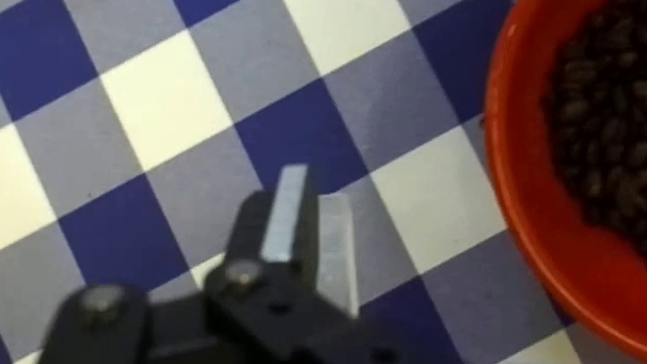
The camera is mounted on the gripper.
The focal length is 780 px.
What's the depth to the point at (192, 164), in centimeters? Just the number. 32.0
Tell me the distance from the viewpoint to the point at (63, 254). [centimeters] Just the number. 32.9
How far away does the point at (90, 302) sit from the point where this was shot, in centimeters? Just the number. 11.0
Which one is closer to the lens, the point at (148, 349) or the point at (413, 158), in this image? point at (148, 349)
